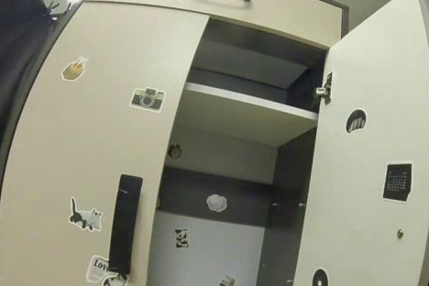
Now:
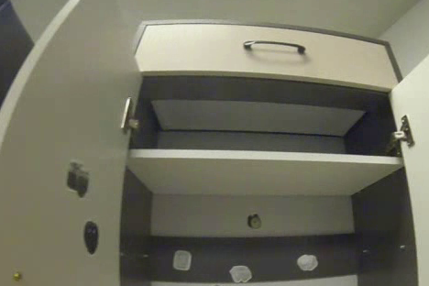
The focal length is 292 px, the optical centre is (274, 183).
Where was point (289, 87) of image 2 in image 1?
[225, 28]
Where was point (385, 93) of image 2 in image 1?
[323, 50]
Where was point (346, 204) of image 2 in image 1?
[271, 155]
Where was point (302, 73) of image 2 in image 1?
[239, 17]
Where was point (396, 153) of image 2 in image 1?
[316, 109]
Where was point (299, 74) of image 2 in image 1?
[236, 18]
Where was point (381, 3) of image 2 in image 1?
out of view
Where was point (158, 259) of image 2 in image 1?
hidden
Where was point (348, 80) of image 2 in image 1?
[286, 31]
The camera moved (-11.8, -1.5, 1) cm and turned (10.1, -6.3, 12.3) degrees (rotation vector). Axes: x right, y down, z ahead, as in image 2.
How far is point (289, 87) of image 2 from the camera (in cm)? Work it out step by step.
Same point in image 1: (225, 28)
Lens distortion: too large to triangulate
Depth by eye ≈ 50.2 cm
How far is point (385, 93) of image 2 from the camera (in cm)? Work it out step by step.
Same point in image 1: (323, 50)
Lens distortion: too large to triangulate
Depth by eye ≈ 51.8 cm
